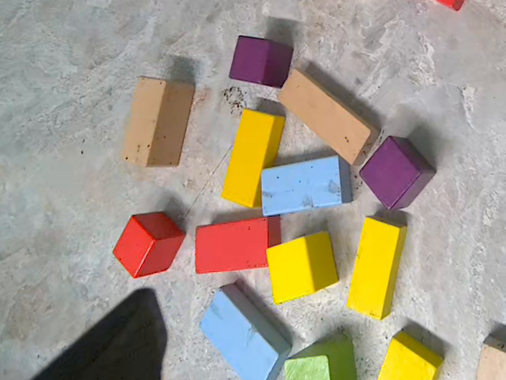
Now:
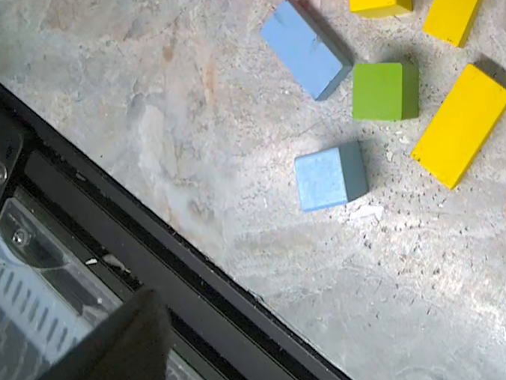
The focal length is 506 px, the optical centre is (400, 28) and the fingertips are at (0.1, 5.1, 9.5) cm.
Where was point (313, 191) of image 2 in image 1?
out of view
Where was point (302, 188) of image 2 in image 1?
out of view
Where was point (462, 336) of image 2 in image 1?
out of view
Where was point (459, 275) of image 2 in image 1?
out of view
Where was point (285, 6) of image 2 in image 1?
[220, 294]
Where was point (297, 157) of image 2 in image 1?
out of view
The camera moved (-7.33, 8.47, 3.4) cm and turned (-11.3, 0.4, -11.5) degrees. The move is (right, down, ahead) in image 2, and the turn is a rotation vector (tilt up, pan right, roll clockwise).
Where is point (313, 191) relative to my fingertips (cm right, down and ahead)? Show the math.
Same point in image 1: out of view, so can't triangulate
Depth ≈ 29.1 cm
Right of the camera ≈ -5.1 cm
Down from the camera ≈ 8.8 cm
Offset = (right, down, depth) - fingertips = (-5.1, 8.8, 29.1) - (0.1, 5.1, 9.5) = (-5.2, 3.7, 19.6) cm
Is that point where the fingertips would close? no
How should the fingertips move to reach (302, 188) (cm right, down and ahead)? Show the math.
Same point in image 1: out of view, so can't triangulate
Depth ≈ 29.2 cm
Right of the camera ≈ -5.7 cm
Down from the camera ≈ 8.6 cm
Offset = (right, down, depth) - fingertips = (-5.7, 8.6, 29.2) - (0.1, 5.1, 9.5) = (-5.8, 3.5, 19.7) cm
Is that point where the fingertips would close? no
